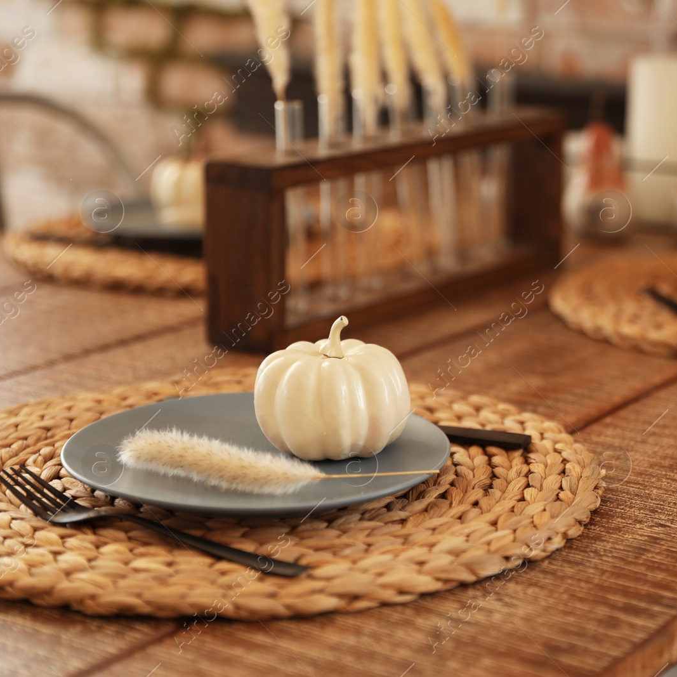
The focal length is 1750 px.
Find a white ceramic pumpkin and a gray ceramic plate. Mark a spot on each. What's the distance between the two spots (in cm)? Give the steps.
White ceramic pumpkin: pixel (331, 398), depth ≈ 95.0 cm
Gray ceramic plate: pixel (246, 433), depth ≈ 99.5 cm
Offset in the image plane ≈ 5.6 cm
Depth offset = 99.5 - 95.0 = 4.5 cm
Distance = √(offset in the image plane² + depth offset²) = √(5.6² + 4.5²) = 7.2 cm
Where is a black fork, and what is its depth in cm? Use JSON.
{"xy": [75, 514], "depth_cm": 90.9}
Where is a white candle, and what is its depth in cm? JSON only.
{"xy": [665, 129], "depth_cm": 180.9}
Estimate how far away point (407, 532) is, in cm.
91.1
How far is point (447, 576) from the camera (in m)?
0.88
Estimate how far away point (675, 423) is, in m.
1.12
